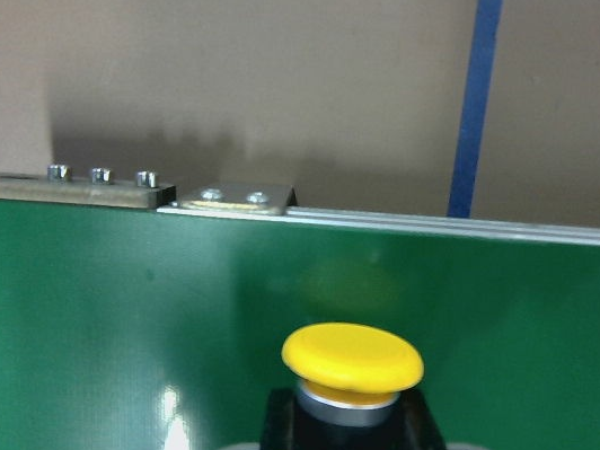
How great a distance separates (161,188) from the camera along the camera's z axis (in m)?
0.171

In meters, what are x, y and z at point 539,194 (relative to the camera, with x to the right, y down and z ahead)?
(0.106, -0.013, 0.229)

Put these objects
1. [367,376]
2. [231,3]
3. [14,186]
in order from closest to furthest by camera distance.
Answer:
1. [367,376]
2. [14,186]
3. [231,3]

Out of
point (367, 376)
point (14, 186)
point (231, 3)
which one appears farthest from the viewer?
point (231, 3)

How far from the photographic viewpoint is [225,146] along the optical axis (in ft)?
0.759

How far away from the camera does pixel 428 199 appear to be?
0.231 metres

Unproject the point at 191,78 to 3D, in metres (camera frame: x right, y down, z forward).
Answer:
(-0.047, -0.063, 0.227)

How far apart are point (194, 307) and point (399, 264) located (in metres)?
0.068

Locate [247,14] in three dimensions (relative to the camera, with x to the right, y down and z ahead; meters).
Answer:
(-0.022, -0.088, 0.221)

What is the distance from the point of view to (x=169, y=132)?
0.232m

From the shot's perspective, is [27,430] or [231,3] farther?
[231,3]

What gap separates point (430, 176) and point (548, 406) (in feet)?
0.338

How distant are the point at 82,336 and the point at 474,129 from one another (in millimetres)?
174

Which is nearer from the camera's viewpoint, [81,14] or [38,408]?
[38,408]

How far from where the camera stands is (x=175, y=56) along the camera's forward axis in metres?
0.226

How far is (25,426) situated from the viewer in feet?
0.600

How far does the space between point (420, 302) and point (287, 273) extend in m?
0.044

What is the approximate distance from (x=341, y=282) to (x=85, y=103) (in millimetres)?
143

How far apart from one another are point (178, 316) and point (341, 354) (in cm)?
6.1

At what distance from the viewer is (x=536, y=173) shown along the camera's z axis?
22.7cm

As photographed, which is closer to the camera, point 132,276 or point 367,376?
point 367,376

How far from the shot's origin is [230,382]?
0.581 feet

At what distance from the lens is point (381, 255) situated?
0.545 ft
